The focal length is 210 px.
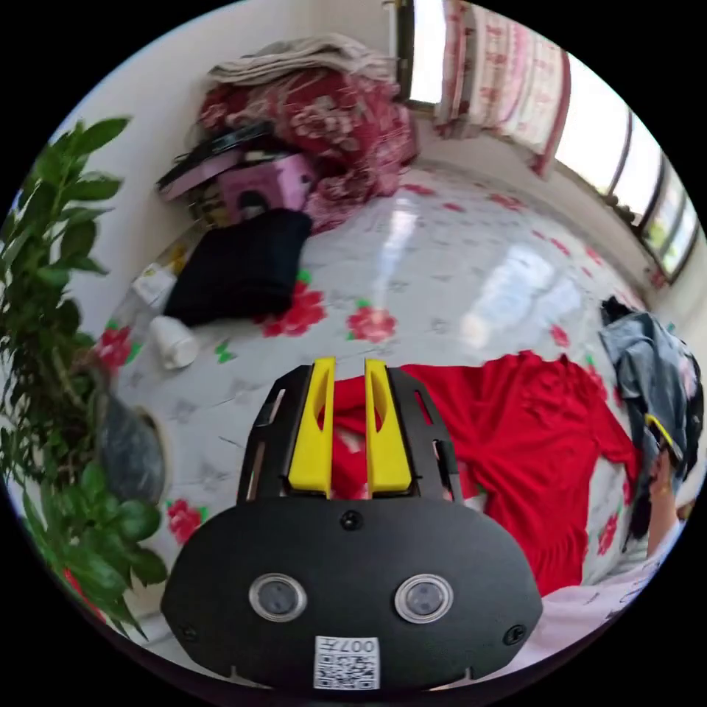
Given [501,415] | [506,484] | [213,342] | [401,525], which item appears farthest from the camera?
[213,342]

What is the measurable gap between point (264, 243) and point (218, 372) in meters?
0.248

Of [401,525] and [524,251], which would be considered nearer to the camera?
[401,525]

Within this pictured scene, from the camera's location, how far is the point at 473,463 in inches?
9.71

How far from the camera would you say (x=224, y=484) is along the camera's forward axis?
23.2 cm

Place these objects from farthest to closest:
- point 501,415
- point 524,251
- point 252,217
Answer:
1. point 524,251
2. point 252,217
3. point 501,415

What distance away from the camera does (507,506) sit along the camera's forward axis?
0.214 metres

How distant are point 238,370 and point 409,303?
0.336m

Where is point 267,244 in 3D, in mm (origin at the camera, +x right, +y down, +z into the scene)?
(-165, -210, 325)

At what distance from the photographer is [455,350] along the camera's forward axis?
341 mm

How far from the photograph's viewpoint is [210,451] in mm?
253

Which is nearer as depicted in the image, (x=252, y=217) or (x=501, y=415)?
(x=501, y=415)

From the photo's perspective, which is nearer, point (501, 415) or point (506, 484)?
point (506, 484)

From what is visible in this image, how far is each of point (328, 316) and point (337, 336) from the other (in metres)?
0.046

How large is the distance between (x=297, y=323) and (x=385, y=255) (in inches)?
10.66

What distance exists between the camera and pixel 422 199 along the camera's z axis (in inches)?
25.79

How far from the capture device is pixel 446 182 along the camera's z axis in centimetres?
82.1

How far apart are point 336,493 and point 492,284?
0.548m

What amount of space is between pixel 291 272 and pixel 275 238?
0.083m

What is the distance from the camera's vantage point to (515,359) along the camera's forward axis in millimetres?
325

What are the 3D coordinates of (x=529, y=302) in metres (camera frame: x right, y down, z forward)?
(0.451, -0.148, 0.417)

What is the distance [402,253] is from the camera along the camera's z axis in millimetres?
463

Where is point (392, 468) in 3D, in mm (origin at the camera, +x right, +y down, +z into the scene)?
(12, 38, 65)
